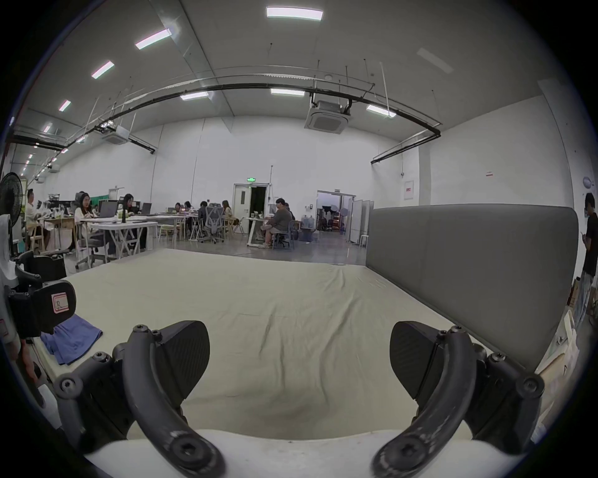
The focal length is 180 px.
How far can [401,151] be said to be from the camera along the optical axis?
16.851 ft

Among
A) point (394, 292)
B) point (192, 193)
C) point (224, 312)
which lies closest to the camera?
point (224, 312)

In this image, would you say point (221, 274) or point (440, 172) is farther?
point (440, 172)

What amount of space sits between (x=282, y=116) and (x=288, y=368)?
8400 millimetres

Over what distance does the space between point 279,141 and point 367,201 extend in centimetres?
441.7

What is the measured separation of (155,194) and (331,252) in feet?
26.596

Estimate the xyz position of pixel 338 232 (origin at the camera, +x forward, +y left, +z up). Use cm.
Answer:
(829.2, -186.5, 29.7)

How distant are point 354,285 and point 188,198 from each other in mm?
7868

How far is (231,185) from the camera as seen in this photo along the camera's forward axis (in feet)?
22.258

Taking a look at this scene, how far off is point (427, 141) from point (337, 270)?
550.3cm

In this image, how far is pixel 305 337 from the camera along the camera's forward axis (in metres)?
0.504

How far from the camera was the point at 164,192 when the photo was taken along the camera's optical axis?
20.968 ft

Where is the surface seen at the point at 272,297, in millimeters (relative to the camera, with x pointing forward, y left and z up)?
(777, 122, -265)

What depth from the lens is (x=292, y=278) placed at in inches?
41.62

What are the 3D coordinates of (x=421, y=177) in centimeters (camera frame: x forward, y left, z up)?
(623.7, -534.1, 268.1)

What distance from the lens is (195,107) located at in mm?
5134

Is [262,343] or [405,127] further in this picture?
[405,127]

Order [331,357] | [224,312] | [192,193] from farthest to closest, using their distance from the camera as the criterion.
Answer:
1. [192,193]
2. [224,312]
3. [331,357]

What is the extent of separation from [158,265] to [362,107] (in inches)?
293.10

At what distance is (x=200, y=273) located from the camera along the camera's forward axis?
0.943m

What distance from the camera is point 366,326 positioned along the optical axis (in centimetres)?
56.6

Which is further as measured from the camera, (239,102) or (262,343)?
(239,102)

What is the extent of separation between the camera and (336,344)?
469mm
